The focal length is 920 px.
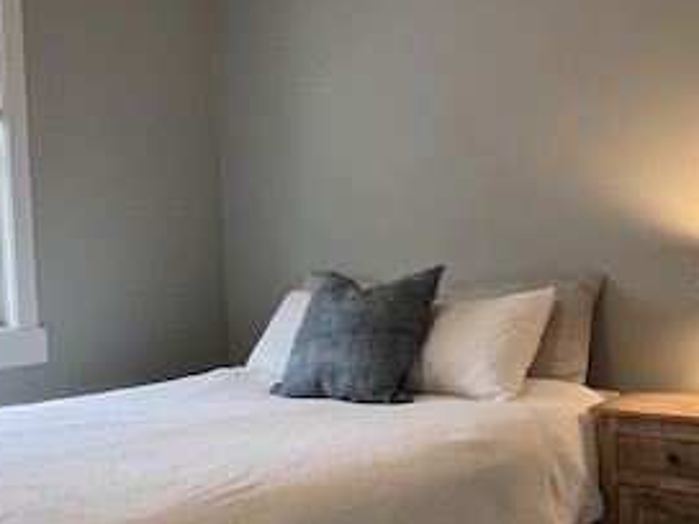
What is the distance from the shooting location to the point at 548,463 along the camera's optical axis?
250 centimetres

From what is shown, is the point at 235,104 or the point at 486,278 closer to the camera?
the point at 486,278

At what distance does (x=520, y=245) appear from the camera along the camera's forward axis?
333 centimetres

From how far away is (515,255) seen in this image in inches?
131

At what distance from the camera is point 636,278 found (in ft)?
10.0

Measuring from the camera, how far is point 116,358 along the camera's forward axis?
12.5ft

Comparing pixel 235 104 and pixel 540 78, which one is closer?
pixel 540 78

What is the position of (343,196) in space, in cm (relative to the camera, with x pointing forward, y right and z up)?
(381, -3, 27)

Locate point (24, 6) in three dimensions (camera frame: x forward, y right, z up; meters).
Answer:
(3.51, -1.26, 0.99)

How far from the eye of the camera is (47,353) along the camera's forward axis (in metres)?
3.57

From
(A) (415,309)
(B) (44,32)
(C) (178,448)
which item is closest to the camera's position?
(C) (178,448)

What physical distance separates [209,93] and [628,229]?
204 centimetres

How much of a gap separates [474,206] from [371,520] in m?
1.69

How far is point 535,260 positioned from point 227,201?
157 cm

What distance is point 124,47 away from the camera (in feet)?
12.6

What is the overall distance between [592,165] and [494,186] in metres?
0.37

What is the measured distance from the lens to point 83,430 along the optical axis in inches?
97.0

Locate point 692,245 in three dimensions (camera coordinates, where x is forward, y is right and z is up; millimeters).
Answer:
(2940, 1057, 50)

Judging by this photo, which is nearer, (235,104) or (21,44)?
(21,44)

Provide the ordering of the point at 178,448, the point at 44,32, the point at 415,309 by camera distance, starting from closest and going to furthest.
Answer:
the point at 178,448, the point at 415,309, the point at 44,32

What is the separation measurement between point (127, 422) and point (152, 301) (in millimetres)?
1421

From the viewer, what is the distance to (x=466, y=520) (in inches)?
86.9

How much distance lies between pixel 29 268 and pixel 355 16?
5.35 ft
